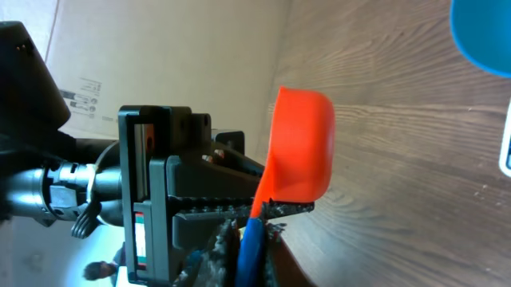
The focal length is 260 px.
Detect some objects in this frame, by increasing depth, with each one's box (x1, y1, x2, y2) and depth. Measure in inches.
blue bowl: [450, 0, 511, 77], 8.7 in
cardboard box: [46, 0, 288, 155], 32.8 in

